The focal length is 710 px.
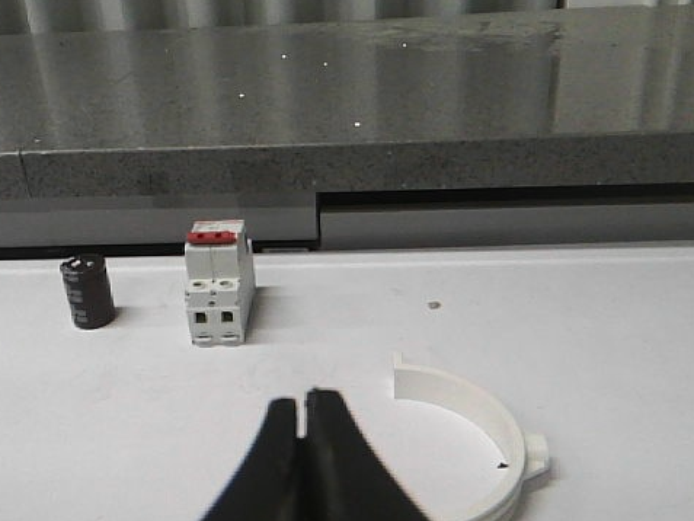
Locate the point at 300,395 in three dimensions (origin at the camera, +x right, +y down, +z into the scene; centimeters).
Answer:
(-2.8, 8.0, 42.6)

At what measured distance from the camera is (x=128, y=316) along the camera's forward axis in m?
0.51

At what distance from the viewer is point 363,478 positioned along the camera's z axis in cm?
8.6

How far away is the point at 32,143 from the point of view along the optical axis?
561 mm

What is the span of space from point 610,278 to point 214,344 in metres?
0.29

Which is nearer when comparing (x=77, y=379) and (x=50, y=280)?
(x=77, y=379)

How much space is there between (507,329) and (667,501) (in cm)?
15.6

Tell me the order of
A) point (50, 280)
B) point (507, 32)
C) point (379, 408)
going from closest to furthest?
1. point (379, 408)
2. point (50, 280)
3. point (507, 32)

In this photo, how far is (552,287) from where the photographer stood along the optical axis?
53.3 cm

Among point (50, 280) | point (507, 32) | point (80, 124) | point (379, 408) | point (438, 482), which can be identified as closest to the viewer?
point (438, 482)

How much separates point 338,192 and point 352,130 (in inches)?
2.04

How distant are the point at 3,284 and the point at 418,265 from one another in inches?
12.91

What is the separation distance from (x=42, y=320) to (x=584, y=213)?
42.1 centimetres

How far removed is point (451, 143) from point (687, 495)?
0.28 metres

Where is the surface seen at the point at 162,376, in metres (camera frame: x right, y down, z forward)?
(-0.116, 0.073, 0.444)

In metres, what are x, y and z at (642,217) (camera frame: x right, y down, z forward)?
(0.233, -0.034, 0.587)

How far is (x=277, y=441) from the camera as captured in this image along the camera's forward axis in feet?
0.31

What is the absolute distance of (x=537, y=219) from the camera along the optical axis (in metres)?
0.59

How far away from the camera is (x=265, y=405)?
418 mm

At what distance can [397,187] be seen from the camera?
1.819 ft

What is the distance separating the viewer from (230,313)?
0.47m

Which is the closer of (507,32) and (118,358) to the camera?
(118,358)

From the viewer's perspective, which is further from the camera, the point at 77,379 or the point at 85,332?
the point at 85,332
